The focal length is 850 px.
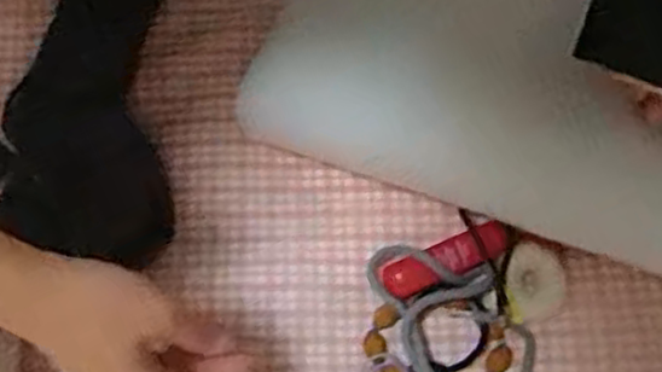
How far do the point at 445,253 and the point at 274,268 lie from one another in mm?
116

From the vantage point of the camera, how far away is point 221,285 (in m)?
0.579

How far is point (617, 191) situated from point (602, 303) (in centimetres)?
7.9

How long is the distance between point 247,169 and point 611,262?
0.854 feet

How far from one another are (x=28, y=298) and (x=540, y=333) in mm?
328

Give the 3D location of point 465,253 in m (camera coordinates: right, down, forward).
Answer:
(0.090, 0.045, 0.564)

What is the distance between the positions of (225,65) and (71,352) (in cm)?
27.7

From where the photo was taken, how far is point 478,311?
0.559 meters

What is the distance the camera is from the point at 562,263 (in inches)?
22.61

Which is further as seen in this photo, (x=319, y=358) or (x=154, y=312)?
(x=319, y=358)

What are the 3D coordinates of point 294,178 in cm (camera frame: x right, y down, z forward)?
(-2.6, -0.6, 60.2)

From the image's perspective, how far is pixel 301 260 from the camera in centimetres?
58.3

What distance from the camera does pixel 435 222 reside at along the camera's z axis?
586 millimetres

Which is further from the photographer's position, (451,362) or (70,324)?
(451,362)

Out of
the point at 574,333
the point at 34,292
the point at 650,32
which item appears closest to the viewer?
the point at 34,292

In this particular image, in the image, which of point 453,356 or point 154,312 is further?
point 453,356

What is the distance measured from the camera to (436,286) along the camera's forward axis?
1.837ft

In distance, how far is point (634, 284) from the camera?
56.3cm

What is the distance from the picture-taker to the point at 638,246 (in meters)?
0.570

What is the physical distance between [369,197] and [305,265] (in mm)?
65

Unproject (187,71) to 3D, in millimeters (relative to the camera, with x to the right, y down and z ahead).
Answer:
(-104, -83, 620)

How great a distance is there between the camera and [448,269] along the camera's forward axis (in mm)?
561

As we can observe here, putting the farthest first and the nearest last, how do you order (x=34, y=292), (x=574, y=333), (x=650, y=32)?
(x=574, y=333), (x=650, y=32), (x=34, y=292)
